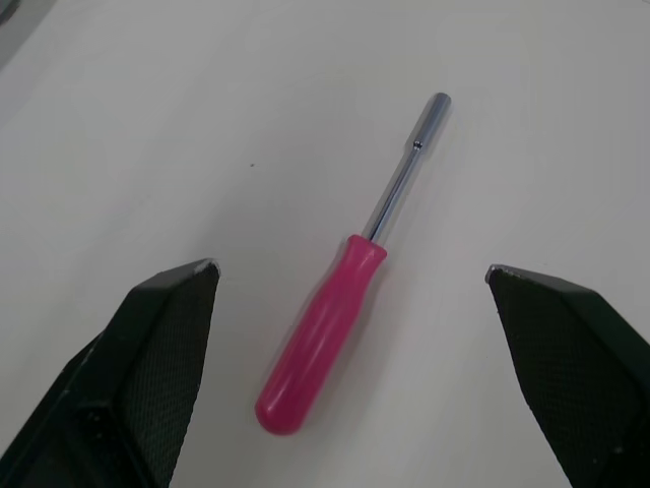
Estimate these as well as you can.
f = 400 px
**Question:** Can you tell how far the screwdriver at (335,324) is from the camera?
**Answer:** 163 millimetres, roughly.

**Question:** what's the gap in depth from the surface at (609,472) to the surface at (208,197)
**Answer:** It's 117 millimetres deeper.

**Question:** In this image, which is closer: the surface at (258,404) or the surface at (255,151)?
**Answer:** Going with the surface at (258,404).

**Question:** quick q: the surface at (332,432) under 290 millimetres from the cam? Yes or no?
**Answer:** Yes

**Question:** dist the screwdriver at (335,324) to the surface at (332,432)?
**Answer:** I get 44 millimetres.

